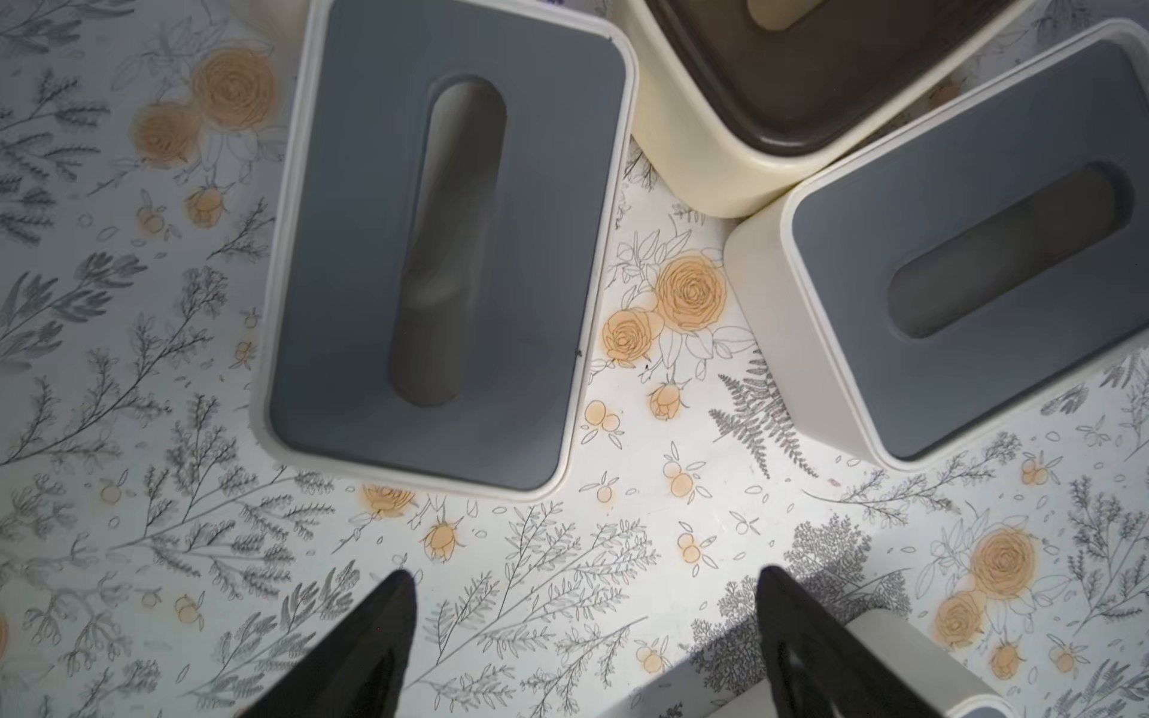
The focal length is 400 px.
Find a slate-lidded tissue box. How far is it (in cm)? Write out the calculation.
Position in the image: (461, 123)
Opposite edges: (279, 213), (600, 266)
Apparent size = sqrt((600 - 279)**2 + (266 - 213)**2) = 325 px
True size ~ 12.2 cm
Depth = focal length * true size / apparent size = 400 * 12.2 / 325 = 15.0 cm
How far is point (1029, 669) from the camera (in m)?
0.239
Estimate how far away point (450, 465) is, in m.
0.158
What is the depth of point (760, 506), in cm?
22.7
